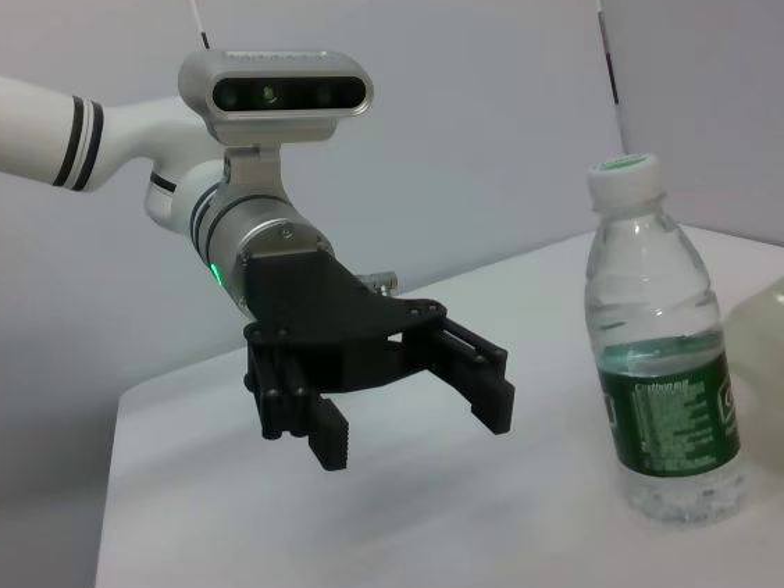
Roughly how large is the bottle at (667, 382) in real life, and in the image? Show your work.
Real size ≈ 18.0 cm
Edges: (618, 158), (698, 522)
Size in pixels = √((698 − 618)² + (522 − 158)²) = 373 px
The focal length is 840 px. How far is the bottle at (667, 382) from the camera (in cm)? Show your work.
Distance = focal length × real size ÷ size in pixels = 840 × 18.0 ÷ 373 = 40.5 cm
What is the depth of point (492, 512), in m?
0.470
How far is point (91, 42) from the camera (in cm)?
80.1
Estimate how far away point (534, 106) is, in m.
0.903
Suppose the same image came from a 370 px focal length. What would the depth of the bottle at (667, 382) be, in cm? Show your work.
Distance = focal length × real size ÷ size in pixels = 370 × 18.0 ÷ 373 = 17.9 cm
